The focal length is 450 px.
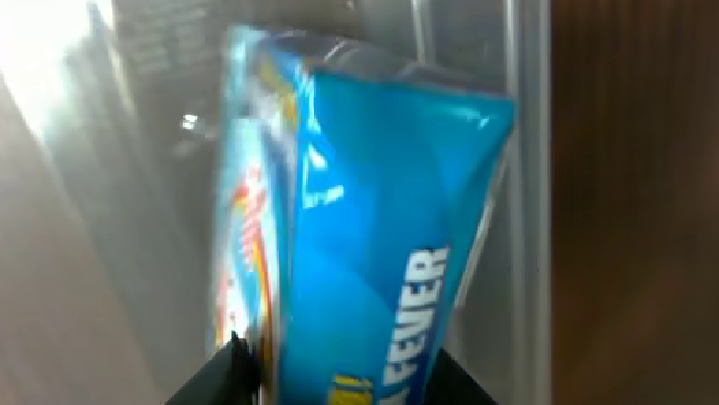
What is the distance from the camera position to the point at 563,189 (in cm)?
17.3

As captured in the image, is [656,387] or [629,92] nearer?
[629,92]

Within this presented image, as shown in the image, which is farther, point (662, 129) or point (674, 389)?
point (674, 389)

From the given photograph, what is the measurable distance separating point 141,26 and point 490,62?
111 millimetres

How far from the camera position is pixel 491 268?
0.183m

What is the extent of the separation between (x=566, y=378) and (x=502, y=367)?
0.035m

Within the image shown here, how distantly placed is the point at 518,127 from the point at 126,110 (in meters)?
0.134

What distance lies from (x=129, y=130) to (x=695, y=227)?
0.221m

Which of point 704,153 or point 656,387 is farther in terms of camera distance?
point 656,387

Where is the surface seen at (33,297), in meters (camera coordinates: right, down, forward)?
(-0.125, 0.037, 0.161)

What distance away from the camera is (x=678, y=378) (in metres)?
0.224

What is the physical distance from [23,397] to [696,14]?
11.61 inches

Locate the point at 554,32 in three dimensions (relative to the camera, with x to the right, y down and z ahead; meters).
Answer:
(0.064, -0.056, 0.150)

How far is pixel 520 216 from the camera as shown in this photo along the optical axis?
176mm

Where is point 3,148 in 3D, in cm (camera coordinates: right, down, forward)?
(-11.8, -1.8, 13.9)

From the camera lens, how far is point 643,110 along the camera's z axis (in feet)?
0.542

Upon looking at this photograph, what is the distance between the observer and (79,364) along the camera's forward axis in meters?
0.176

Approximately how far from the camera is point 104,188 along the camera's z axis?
0.149m

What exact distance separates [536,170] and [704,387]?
0.528 ft

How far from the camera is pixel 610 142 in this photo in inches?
6.63

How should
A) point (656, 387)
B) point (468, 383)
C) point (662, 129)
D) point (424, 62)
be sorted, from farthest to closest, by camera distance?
point (656, 387) → point (662, 129) → point (424, 62) → point (468, 383)

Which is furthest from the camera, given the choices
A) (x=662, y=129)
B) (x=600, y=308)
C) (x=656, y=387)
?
(x=656, y=387)

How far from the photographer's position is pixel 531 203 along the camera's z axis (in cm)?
17.4
